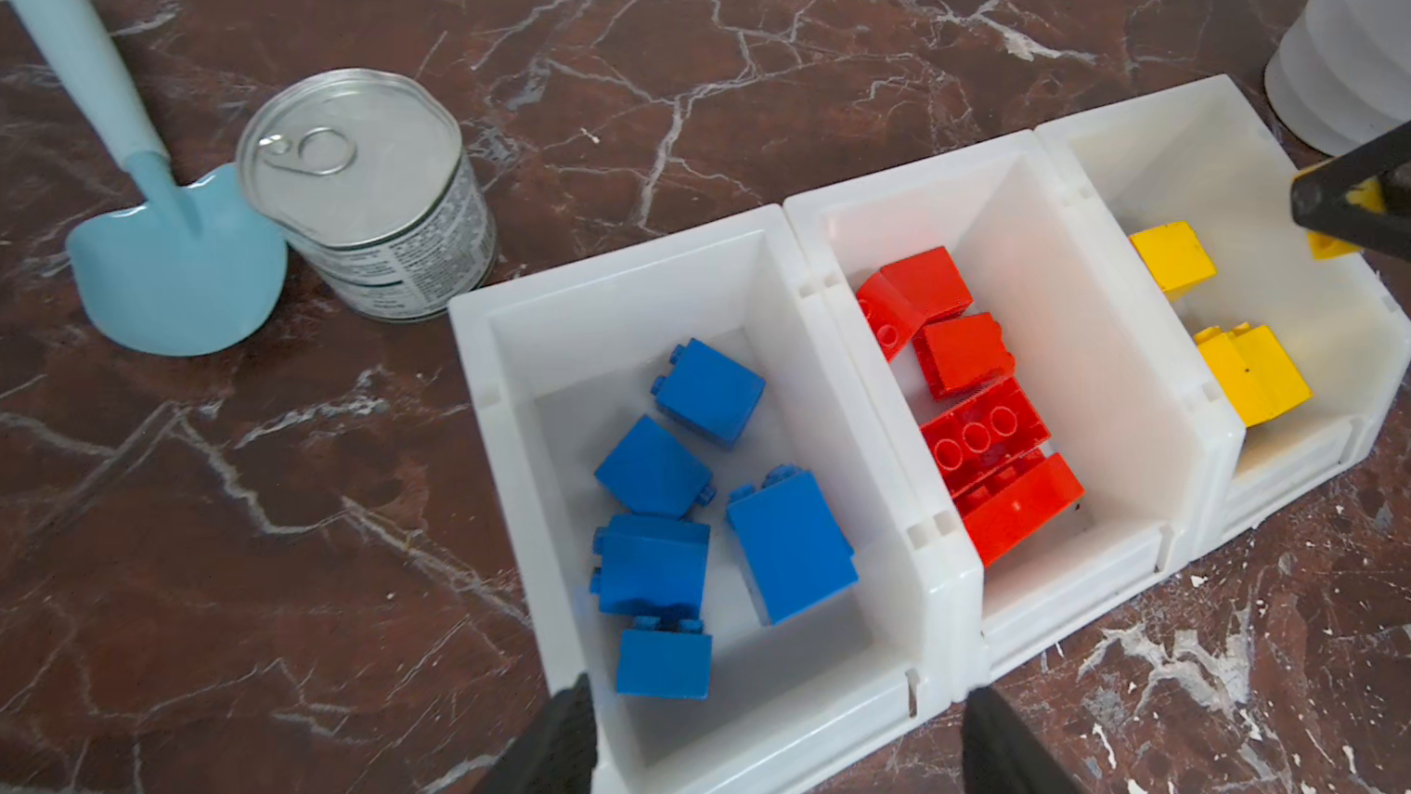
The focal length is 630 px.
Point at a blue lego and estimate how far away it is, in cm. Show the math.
Position in the image: (709, 391)
Edge pixels: (672, 370), (749, 417)
Size in the image = sqrt((749 - 672)^2 + (417 - 370)^2) = 90 px
True size ≈ 3.9 cm
Depth = focal length * true size / size in the image = 630 * 3.9 / 90 = 27.3 cm
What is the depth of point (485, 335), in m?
0.203
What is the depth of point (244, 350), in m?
0.264
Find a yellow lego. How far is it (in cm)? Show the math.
Position in the image: (1173, 256)
Edge pixels: (1156, 227), (1193, 287)
Size in the image = sqrt((1193 - 1156)^2 + (287 - 227)^2) = 70 px
True size ≈ 3.4 cm
Depth = focal length * true size / size in the image = 630 * 3.4 / 70 = 30.6 cm
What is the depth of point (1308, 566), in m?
0.309
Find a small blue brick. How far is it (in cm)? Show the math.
Position in the image: (790, 535)
Edge pixels: (745, 562), (832, 518)
Size in the image = sqrt((832 - 745)^2 + (562 - 518)^2) = 97 px
True size ≈ 3.2 cm
Depth = focal length * true size / size in the image = 630 * 3.2 / 97 = 20.8 cm
